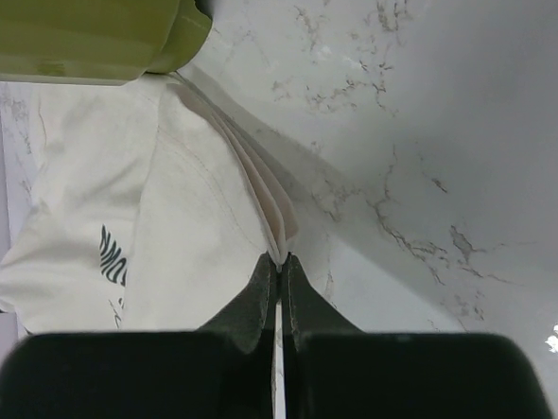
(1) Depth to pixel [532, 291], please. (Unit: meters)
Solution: Depth: 0.115 m.
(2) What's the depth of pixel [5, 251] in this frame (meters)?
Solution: Pixel [5, 251] sits about 0.629 m away.
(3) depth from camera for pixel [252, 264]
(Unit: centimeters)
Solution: 18.9 cm.
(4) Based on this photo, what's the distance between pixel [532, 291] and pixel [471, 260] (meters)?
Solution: Looks like 0.020 m.
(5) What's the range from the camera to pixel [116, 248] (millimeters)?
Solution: Estimated at 292 mm.
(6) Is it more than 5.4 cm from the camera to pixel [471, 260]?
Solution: Yes.
